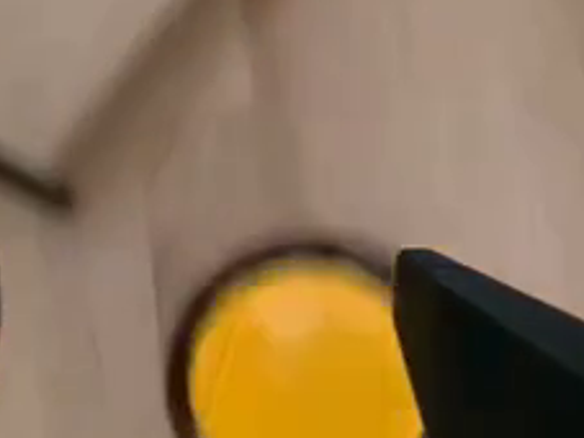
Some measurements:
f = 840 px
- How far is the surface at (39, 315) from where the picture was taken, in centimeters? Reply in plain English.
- From the viewpoint of this photo, the surface at (39, 315) is 31.3 cm away.
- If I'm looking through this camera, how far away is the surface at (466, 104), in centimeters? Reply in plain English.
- The surface at (466, 104) appears at a camera distance of 31.7 cm.
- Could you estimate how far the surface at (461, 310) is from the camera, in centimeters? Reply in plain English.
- From the viewpoint of this photo, the surface at (461, 310) is 9.6 cm away.
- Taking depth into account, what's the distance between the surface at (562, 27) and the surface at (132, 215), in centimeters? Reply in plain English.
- In the real scene, the surface at (562, 27) and the surface at (132, 215) are separated by 17.1 cm, point to point.
